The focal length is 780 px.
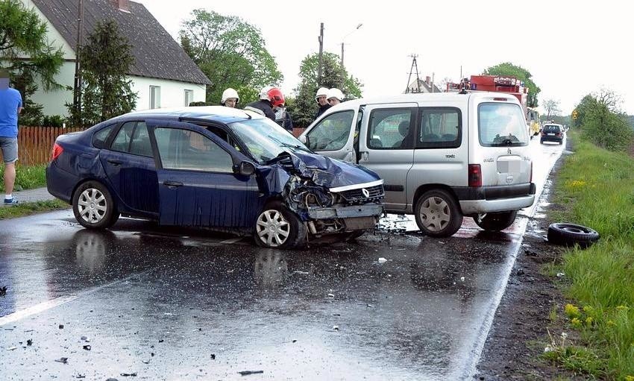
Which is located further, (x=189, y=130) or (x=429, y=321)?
(x=189, y=130)

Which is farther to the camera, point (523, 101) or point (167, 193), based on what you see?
point (523, 101)

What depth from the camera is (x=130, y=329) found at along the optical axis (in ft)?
18.7

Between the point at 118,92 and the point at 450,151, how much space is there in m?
20.3

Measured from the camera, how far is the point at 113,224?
35.1ft

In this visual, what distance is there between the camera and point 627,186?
62.2 ft

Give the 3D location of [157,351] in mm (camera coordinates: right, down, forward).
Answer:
(-1054, 1066, 5184)

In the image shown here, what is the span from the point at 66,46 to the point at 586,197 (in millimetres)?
27602

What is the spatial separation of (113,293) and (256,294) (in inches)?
49.0

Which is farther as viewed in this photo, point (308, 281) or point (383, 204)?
point (383, 204)

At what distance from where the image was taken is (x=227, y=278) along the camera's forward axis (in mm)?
7664

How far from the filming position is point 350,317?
6250 millimetres

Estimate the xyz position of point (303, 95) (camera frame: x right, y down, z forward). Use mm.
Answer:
(-761, -5269, 43219)

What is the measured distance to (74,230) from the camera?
10508 millimetres

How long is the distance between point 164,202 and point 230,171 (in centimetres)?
94

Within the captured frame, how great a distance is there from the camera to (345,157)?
11539mm

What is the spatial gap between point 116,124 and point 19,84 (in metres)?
26.3

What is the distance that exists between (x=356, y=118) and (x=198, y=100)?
39256 millimetres

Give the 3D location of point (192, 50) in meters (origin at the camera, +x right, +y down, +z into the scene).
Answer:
(-12.24, -13.82, 77.19)

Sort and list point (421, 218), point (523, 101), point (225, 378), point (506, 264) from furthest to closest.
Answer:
point (523, 101)
point (421, 218)
point (506, 264)
point (225, 378)

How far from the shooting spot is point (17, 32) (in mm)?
31312

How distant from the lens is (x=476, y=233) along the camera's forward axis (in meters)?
11.6

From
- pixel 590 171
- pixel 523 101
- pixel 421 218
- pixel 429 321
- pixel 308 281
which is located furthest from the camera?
pixel 523 101
